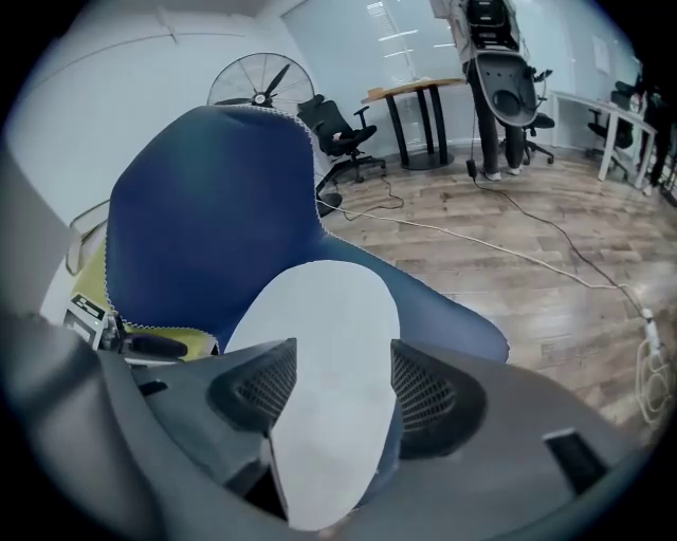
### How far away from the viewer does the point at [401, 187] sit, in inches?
49.5 in

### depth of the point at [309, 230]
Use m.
0.341 m

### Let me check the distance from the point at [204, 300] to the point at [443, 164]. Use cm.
195.0 cm

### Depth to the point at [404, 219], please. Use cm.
98.3 cm

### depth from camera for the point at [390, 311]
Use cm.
18.6 cm

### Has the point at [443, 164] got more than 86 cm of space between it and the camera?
yes

